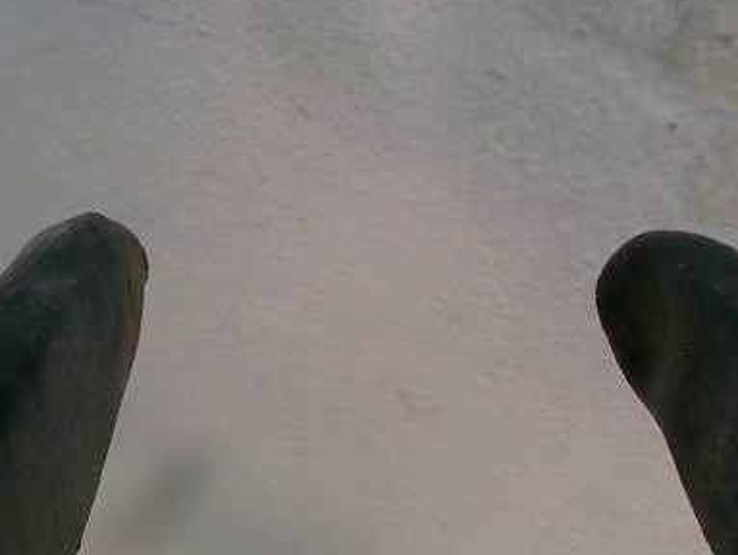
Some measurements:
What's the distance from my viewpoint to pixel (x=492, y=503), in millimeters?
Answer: Around 255 mm.
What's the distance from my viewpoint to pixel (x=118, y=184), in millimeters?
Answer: Around 222 mm.
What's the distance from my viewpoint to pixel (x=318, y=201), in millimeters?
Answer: Around 205 mm.
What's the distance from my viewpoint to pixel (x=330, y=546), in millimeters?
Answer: Around 298 mm.
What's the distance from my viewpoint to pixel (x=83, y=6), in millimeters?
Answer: Around 189 mm.
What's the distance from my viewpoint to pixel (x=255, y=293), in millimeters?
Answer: Around 232 mm.
